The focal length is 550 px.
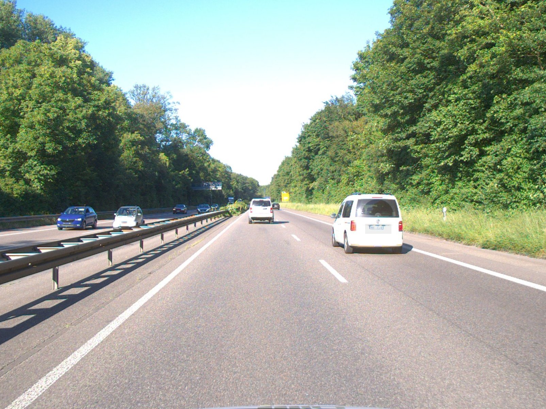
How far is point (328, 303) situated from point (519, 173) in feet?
63.2

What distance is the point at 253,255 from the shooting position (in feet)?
53.9

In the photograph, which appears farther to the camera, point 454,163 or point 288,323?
point 454,163

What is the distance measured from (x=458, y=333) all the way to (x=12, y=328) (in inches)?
222

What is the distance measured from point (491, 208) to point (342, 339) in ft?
73.7

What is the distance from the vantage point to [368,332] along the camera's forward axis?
6695 mm

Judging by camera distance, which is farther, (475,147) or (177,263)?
(475,147)

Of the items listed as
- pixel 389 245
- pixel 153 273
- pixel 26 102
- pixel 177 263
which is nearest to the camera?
pixel 153 273

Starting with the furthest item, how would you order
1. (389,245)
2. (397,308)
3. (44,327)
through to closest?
(389,245)
(397,308)
(44,327)

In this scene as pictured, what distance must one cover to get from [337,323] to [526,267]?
28.1 ft

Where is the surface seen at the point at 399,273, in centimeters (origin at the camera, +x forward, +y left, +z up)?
(1228, -281, -147)

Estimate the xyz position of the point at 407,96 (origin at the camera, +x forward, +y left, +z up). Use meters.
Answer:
(35.36, -8.67, 6.64)

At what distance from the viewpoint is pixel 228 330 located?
6.74m

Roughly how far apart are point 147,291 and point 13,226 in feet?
104

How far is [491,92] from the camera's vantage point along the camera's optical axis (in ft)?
89.4

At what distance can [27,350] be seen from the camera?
19.1ft

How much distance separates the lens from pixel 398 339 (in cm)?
633

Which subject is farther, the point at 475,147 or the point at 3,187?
the point at 3,187

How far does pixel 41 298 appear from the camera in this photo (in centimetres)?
965

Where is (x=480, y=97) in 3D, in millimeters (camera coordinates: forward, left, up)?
(27277, -10262, 5061)

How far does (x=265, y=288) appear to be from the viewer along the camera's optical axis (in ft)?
33.2

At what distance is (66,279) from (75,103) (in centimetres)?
3879

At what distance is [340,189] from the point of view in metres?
77.2
